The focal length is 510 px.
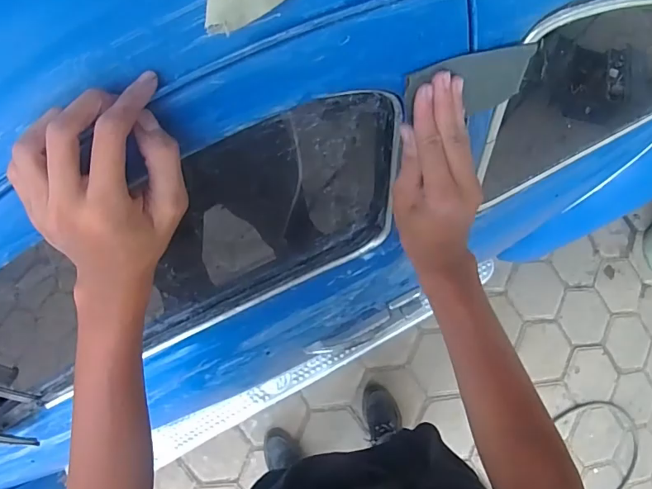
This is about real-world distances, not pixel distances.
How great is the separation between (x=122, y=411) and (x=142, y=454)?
2.10 inches

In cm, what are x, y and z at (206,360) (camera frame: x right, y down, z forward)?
(-15.6, 14.7, 63.5)

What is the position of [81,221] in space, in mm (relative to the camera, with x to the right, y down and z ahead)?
(-125, -15, 239)

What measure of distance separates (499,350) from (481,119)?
199 millimetres

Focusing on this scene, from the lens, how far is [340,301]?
66.6 cm

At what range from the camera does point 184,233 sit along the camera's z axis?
0.436m

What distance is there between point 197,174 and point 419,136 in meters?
0.167

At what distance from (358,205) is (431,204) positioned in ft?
0.615

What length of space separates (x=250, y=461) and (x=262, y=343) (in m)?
0.886

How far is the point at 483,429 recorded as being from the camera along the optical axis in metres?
0.390

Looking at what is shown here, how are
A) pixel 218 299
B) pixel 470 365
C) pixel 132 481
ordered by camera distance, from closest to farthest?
pixel 132 481
pixel 470 365
pixel 218 299

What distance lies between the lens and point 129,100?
0.238 m

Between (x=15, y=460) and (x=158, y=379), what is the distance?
0.981 ft

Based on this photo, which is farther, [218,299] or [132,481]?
[218,299]

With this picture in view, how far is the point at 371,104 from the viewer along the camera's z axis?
39.5cm

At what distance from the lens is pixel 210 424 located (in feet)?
4.000

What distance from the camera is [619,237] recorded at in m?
1.620

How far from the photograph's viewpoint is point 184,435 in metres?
1.181

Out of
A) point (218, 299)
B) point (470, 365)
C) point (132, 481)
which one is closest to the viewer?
point (132, 481)

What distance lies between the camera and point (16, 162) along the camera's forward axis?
22.6cm

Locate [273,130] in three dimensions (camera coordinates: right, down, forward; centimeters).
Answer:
(-3.9, -8.5, 37.0)

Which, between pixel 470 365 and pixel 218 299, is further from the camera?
pixel 218 299
